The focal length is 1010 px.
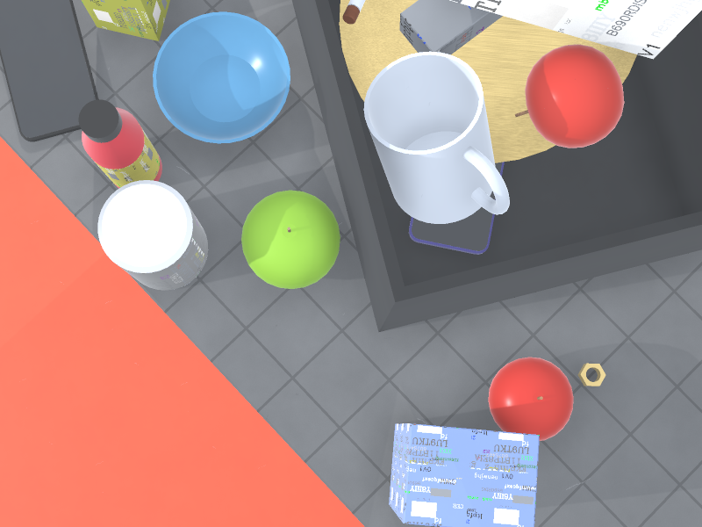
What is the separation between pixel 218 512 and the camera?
4.869 ft

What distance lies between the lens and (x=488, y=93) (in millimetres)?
827

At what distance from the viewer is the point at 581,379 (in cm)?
87.6

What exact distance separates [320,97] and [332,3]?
0.109 m

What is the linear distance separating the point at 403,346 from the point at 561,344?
0.139 m

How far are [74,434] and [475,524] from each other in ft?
3.111

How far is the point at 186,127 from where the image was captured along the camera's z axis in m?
0.880

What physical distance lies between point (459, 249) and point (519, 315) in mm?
79

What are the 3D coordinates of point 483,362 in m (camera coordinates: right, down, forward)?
(0.116, 0.086, 0.881)

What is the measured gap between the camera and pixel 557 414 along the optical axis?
0.815 meters

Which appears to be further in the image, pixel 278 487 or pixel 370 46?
pixel 278 487

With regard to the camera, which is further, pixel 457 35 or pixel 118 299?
pixel 118 299

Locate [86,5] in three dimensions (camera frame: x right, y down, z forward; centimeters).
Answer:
(-22.9, -22.3, 87.1)

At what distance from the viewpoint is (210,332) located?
87.9 cm

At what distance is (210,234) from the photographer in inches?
35.15

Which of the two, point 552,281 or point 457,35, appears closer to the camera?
point 457,35

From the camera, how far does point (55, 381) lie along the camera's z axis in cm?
150.9
